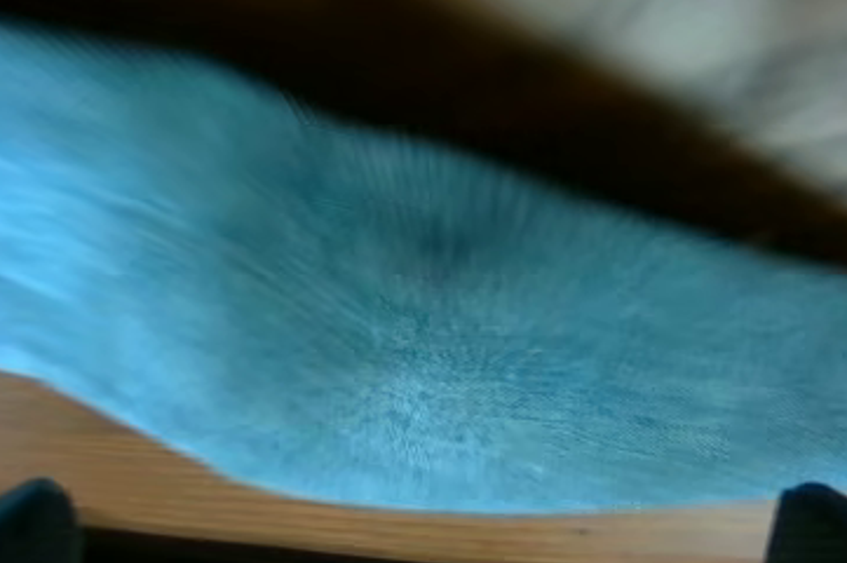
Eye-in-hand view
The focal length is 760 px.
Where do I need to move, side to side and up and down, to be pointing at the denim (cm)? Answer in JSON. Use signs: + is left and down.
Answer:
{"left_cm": -2.7, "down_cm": -0.1}
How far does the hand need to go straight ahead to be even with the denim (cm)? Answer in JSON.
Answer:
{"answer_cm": 5.3}
